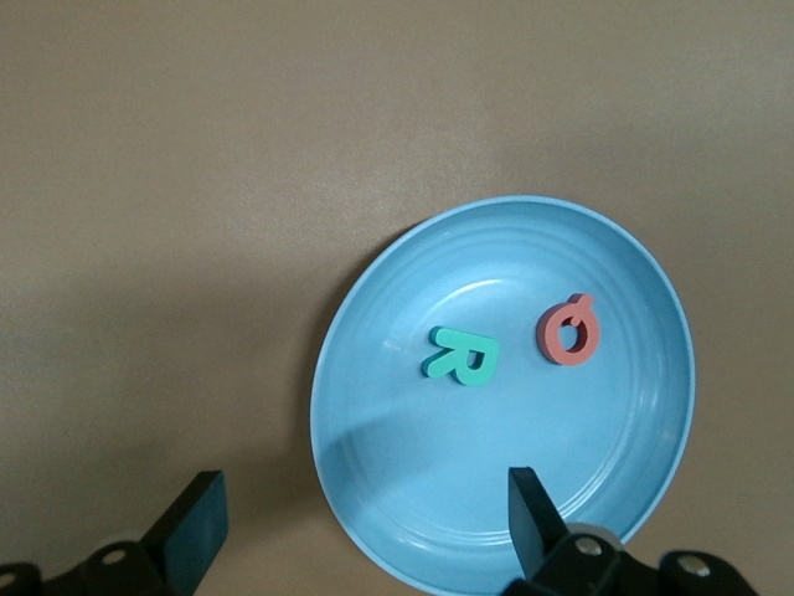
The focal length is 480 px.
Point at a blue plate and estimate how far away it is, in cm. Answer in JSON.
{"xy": [414, 450], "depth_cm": 24.0}
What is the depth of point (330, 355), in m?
0.21
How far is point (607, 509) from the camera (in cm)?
25.4
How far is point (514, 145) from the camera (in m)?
0.25
